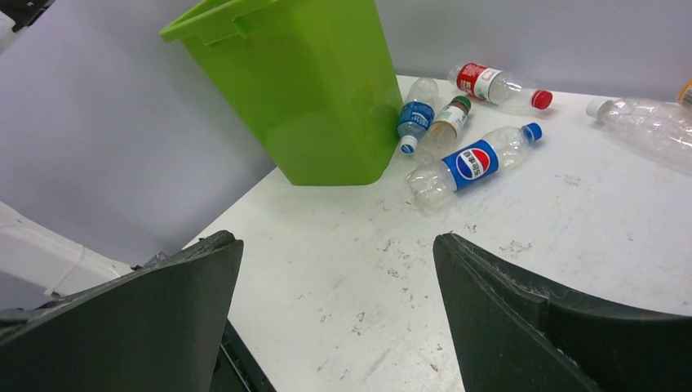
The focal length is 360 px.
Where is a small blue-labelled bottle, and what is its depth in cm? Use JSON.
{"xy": [414, 118], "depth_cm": 68.2}
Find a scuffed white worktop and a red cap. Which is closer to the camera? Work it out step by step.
Scuffed white worktop: at (367, 278), depth ~ 53.5 cm
Red cap: at (541, 100), depth ~ 60.6 cm
Compare the depths: 53.5 < 60.6
Answer: scuffed white worktop
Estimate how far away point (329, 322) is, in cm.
51.0
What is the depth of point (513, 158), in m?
0.57
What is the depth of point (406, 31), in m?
0.84
